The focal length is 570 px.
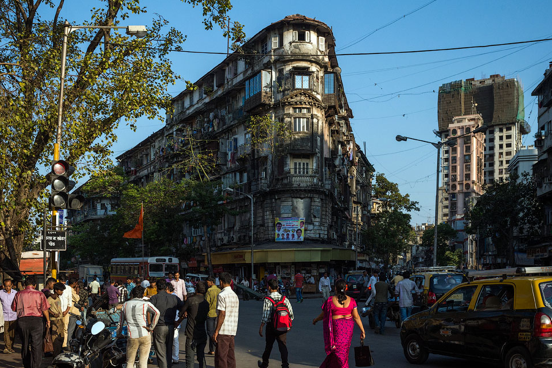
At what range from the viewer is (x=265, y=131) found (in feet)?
146

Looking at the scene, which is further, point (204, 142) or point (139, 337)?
point (204, 142)

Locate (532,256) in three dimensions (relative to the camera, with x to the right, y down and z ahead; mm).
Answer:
(19773, 5547, 44150)

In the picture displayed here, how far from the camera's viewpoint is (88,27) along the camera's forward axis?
1389cm

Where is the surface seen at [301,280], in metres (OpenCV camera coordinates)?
(1.46, 5.49, 32.60)

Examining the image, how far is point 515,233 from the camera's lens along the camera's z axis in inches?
2661

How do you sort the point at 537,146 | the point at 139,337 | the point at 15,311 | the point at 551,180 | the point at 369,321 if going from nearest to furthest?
1. the point at 139,337
2. the point at 15,311
3. the point at 369,321
4. the point at 551,180
5. the point at 537,146

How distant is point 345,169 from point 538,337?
163ft

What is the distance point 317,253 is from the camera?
43.5 meters

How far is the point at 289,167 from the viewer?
44.7 meters

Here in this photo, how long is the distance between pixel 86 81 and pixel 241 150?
112ft

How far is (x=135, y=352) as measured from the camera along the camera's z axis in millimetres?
8519

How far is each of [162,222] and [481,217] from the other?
94.6 ft

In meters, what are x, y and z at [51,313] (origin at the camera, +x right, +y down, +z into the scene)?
(-4.61, 2.66, 11.70)

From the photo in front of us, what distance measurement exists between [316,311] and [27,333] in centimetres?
1619

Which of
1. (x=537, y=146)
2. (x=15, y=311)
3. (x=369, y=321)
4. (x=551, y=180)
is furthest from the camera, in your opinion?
(x=537, y=146)

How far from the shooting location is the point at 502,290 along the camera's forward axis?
30.0 ft

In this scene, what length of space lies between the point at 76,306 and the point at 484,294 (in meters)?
8.98

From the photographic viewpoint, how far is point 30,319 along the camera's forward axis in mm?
10189

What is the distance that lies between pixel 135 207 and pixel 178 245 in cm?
537

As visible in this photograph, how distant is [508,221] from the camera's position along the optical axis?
164 ft

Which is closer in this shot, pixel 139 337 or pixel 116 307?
pixel 139 337

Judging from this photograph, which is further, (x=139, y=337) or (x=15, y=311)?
(x=15, y=311)
